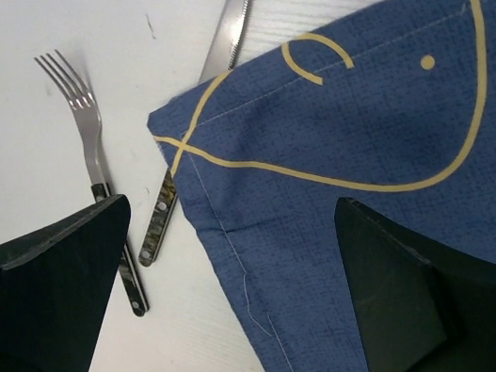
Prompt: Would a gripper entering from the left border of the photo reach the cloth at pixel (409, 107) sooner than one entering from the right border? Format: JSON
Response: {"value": "no"}

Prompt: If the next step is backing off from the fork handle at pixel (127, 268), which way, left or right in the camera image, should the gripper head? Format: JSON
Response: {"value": "right"}

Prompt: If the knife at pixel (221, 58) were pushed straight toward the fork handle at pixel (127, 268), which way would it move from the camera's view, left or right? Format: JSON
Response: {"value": "left"}

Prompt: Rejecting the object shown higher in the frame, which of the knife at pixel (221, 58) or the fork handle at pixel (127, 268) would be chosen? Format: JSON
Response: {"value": "the fork handle"}

